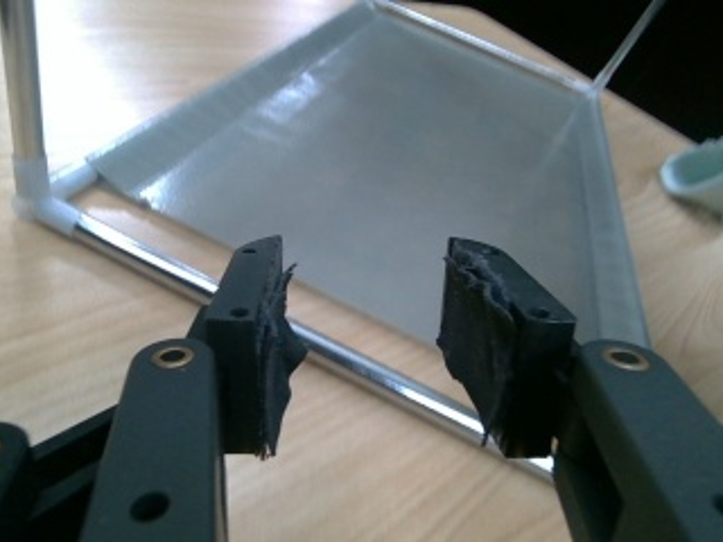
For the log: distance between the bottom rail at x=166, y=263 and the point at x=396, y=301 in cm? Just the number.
9.8
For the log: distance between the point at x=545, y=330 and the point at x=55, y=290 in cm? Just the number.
15.9
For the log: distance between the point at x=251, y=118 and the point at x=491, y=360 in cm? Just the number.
24.5
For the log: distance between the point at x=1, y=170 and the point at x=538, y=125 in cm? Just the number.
39.8
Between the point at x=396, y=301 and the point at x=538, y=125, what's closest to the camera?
point at x=396, y=301
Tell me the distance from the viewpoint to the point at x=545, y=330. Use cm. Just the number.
7.5
